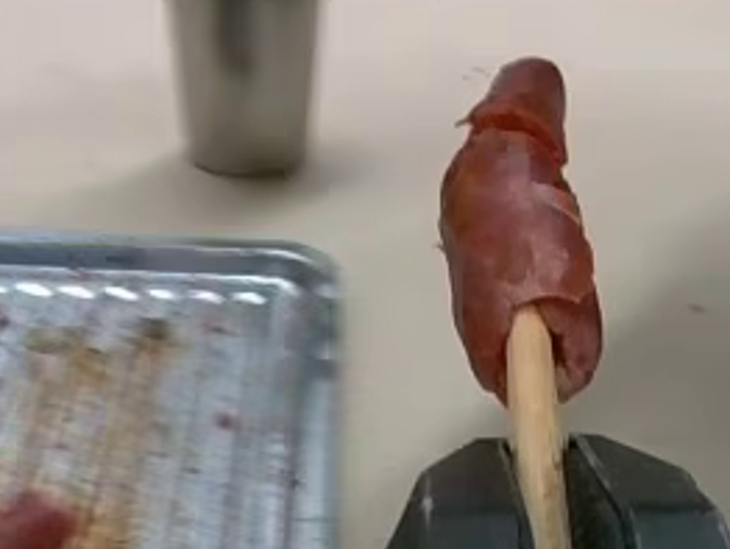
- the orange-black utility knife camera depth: Not in the image
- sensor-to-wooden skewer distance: 10 cm
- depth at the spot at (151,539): 25 cm
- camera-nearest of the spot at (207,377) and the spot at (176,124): The spot at (207,377)
